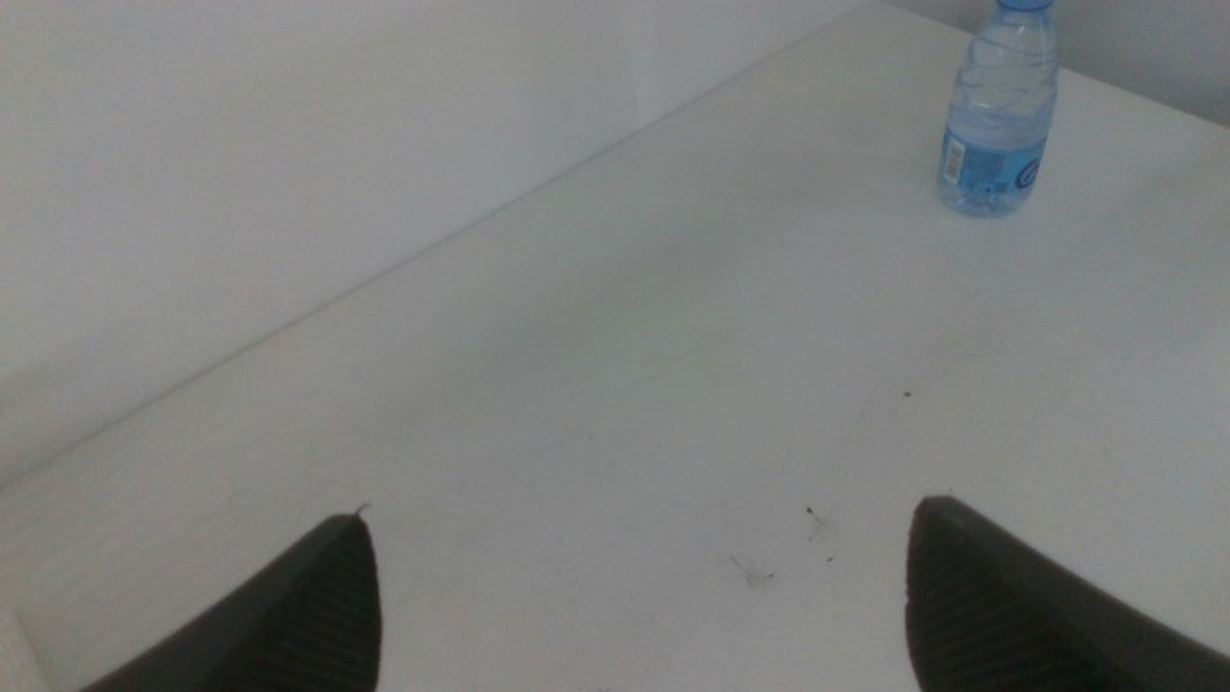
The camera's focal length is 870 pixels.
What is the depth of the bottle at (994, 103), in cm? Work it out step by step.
Physical span ≈ 6.2 cm
Edges: (954, 95), (1051, 116)
Span in pixels = √((1051 − 954)² + (116 − 95)²) = 99 px
Depth = focal length × physical span ÷ span in pixels = 870 × 6.2 ÷ 99 = 54.5 cm
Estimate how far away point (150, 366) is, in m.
0.589
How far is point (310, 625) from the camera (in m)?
0.094
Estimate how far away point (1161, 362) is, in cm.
50.9
